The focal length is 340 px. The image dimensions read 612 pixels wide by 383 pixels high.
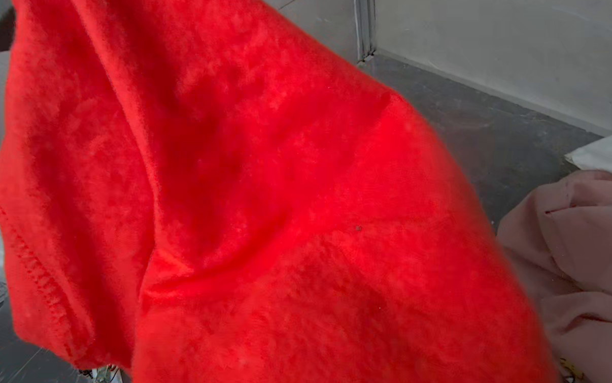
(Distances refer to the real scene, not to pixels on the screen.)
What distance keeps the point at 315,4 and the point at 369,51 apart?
194 millimetres

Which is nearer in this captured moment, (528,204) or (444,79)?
(528,204)

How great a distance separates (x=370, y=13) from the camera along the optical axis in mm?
884

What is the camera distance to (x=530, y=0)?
24.00 inches

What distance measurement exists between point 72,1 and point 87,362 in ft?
0.352

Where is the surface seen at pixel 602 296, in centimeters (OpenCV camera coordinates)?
(28.0, 9.6, 35.9)

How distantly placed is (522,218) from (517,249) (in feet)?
0.130

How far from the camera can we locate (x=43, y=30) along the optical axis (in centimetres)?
9.2

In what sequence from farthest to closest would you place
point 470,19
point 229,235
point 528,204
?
point 470,19
point 528,204
point 229,235

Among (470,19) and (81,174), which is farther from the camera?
(470,19)

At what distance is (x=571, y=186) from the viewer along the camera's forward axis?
1.432 feet

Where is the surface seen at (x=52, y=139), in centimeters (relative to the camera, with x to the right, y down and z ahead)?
(-7.9, -1.5, 9.7)

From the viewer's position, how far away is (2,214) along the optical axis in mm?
99

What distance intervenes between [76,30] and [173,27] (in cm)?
2.9

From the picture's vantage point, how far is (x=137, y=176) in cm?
10.1

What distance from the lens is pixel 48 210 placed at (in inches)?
3.78

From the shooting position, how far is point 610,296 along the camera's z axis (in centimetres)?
37.3

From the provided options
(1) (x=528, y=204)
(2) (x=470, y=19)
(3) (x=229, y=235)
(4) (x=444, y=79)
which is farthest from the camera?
(4) (x=444, y=79)

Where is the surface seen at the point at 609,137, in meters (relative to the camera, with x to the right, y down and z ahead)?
(0.413, -0.066, 0.533)

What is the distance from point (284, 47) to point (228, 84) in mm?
19

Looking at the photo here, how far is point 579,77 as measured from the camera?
1.990 ft

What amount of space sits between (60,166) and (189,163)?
42 mm

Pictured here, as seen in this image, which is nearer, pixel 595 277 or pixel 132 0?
pixel 132 0
